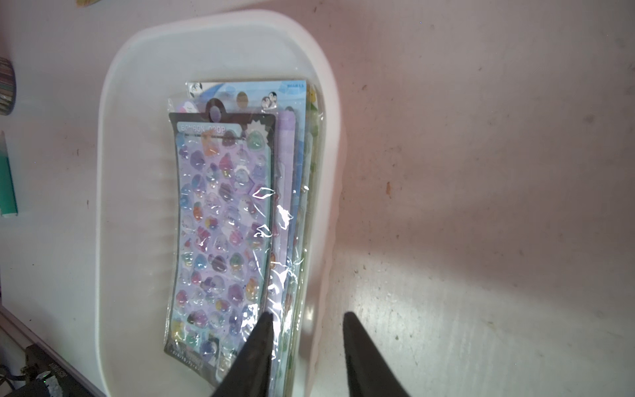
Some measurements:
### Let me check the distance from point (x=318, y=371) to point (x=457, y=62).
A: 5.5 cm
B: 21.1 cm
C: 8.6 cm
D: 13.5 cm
B: 21.1 cm

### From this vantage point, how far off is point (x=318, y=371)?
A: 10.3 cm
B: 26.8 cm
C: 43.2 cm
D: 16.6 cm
D: 16.6 cm

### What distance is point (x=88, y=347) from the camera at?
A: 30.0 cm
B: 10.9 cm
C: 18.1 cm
A: 30.0 cm

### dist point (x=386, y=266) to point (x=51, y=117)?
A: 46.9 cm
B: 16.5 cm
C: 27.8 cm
A: 46.9 cm

